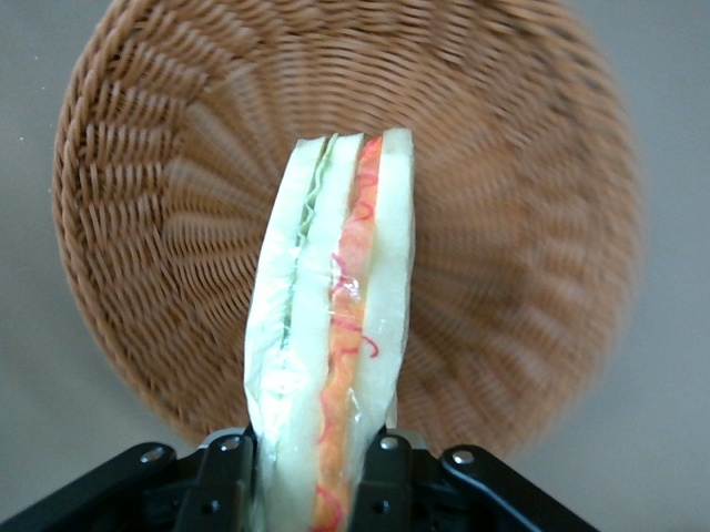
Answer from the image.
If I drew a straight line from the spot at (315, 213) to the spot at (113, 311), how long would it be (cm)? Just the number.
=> 17.2
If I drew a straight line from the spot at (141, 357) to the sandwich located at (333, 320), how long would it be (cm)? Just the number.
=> 18.1
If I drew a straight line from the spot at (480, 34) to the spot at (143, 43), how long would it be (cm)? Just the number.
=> 16.2
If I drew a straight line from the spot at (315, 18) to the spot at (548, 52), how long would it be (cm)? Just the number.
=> 11.5
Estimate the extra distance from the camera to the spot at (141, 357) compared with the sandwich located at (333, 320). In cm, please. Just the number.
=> 12.7
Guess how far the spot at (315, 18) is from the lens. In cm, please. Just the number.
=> 21.7
